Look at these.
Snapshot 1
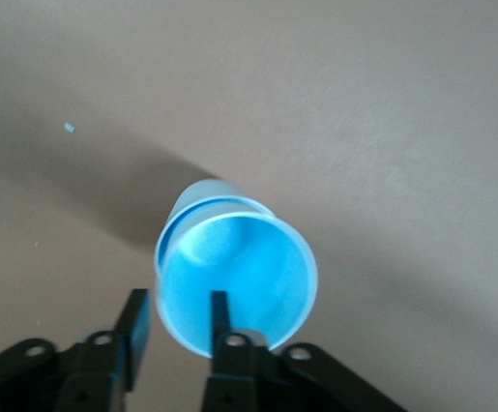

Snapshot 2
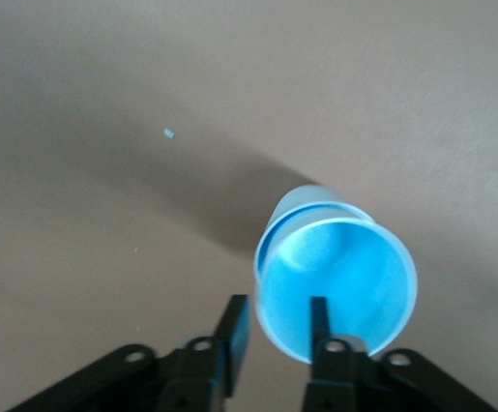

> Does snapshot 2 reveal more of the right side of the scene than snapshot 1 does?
no
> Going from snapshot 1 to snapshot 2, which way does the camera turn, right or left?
left
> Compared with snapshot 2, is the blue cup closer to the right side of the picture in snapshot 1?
no
